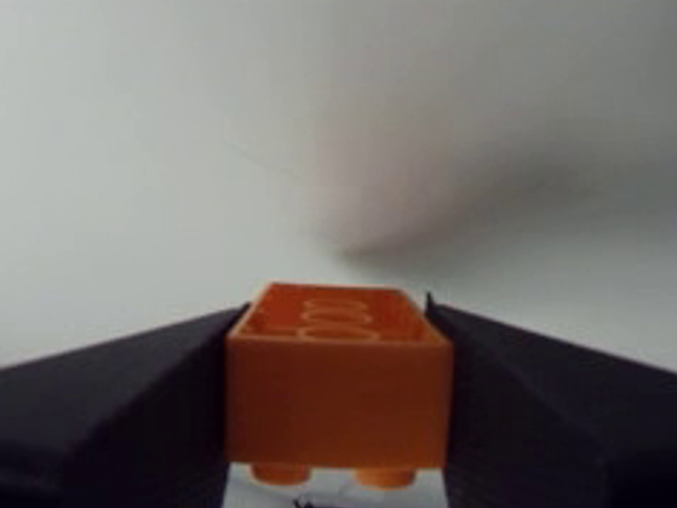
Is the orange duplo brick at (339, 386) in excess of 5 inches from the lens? No
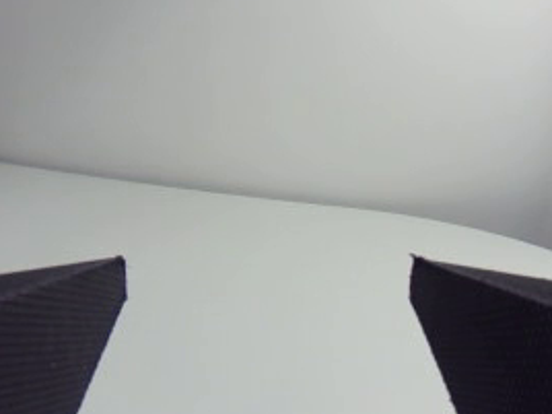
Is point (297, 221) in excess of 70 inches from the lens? No
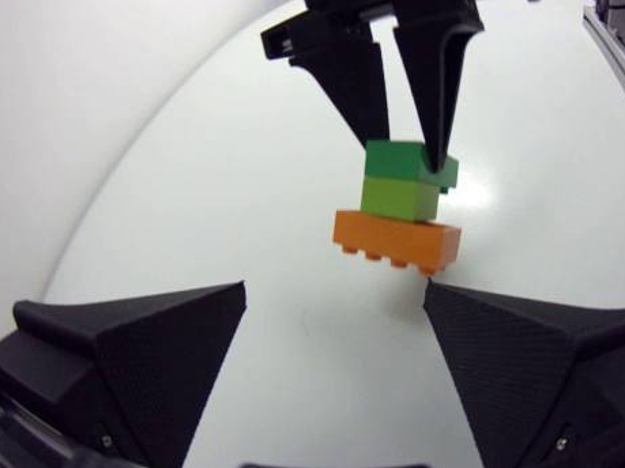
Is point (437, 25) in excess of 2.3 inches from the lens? Yes
